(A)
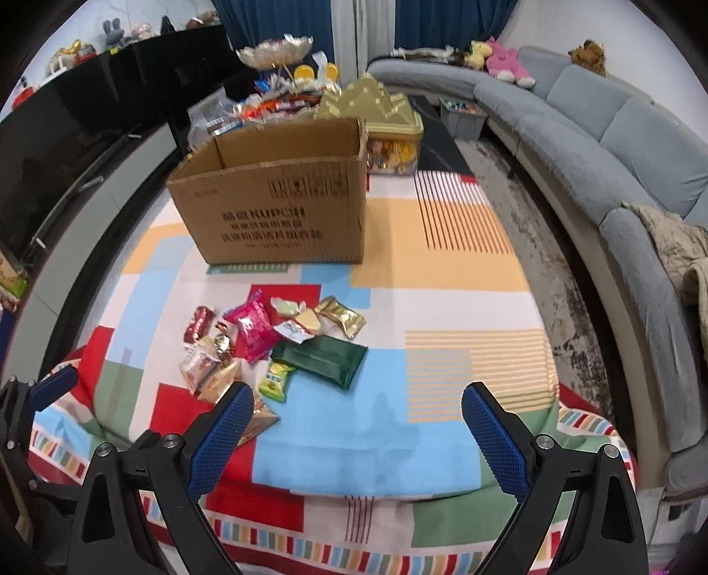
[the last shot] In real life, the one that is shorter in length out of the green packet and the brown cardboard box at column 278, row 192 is the green packet.
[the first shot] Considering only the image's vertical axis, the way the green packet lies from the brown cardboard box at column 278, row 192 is down.
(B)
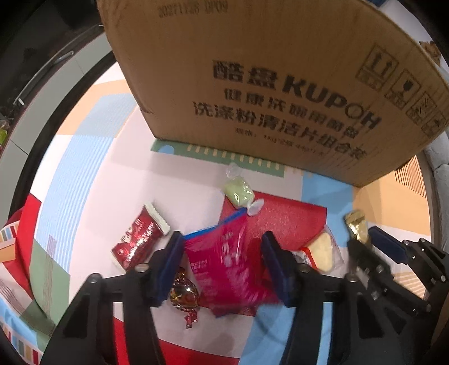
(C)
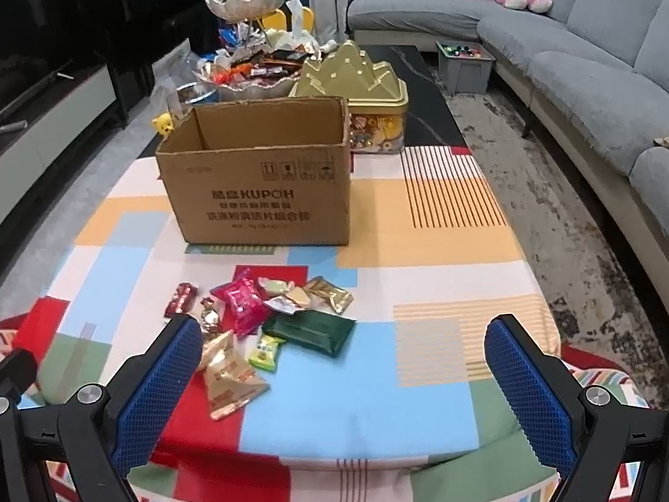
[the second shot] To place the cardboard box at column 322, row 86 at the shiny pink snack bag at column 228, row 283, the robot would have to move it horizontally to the left in the image.
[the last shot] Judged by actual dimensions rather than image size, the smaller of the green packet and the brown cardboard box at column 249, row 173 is the green packet.
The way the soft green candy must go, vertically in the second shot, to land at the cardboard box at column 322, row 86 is up.
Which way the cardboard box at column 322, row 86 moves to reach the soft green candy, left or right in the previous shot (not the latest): left.
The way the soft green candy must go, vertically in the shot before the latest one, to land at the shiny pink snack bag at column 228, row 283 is down.
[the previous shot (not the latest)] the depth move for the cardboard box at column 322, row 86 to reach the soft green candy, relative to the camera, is farther
